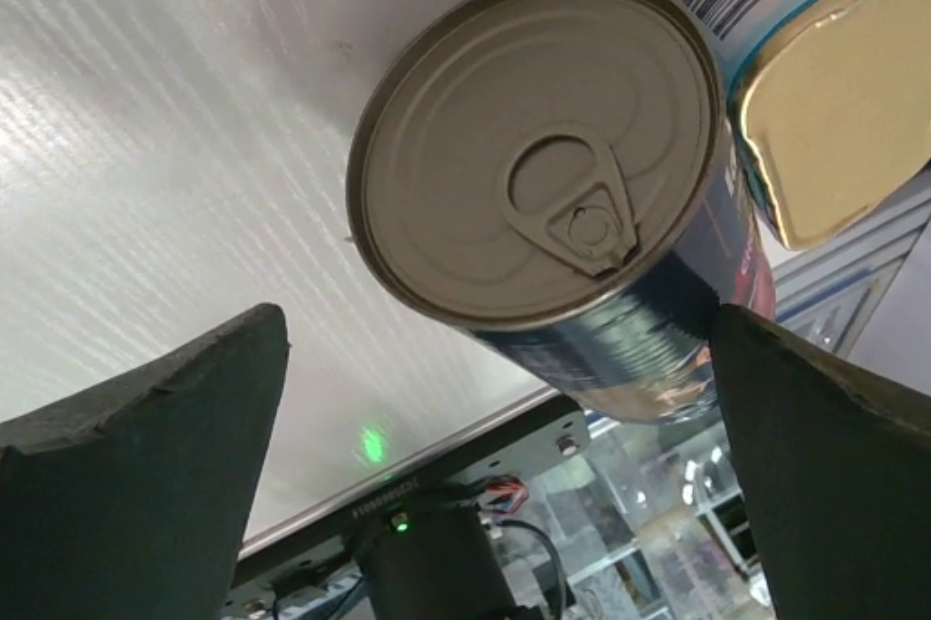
So if I just push forward from here, do I pass within 0.02 m of the tin @ column 550, row 199? (Y/N)
Answer:
N
From where this photo was taken, how far away is the tin @ column 550, row 199 (meters)?
Answer:
0.127
